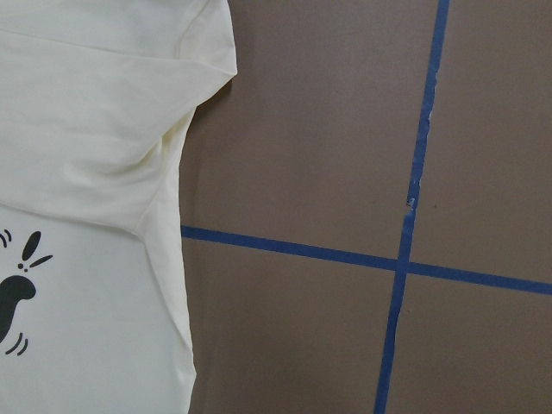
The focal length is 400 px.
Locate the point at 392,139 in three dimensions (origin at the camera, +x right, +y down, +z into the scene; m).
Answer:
(0.103, -0.059, 0.357)

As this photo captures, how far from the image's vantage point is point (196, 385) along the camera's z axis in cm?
34.7

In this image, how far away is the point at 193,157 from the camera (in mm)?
352

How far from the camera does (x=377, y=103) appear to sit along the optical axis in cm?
35.7

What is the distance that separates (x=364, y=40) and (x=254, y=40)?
9.8 cm

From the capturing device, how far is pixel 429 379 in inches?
13.85

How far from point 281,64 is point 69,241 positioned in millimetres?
242

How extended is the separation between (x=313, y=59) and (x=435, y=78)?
11.1 cm

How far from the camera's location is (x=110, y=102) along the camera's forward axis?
13.86 inches

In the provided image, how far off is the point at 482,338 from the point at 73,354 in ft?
1.172

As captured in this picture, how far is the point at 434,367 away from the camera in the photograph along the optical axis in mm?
352

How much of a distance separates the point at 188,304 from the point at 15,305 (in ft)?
0.483

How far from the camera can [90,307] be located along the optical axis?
1.122 ft

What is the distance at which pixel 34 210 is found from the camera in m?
0.341

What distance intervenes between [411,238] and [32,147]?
341 millimetres

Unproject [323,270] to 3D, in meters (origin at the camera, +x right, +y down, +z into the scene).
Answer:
(0.041, 0.057, 0.352)

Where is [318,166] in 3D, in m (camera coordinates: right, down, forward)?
(0.037, -0.035, 0.354)

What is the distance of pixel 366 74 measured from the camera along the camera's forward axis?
358 millimetres
